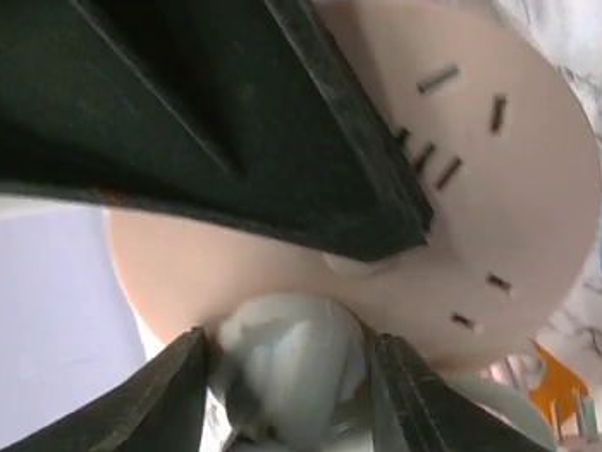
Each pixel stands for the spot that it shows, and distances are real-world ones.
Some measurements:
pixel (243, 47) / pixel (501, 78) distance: 4.6cm
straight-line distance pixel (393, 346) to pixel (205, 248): 4.2cm
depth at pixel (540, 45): 34.9cm
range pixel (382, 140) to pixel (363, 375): 5.6cm
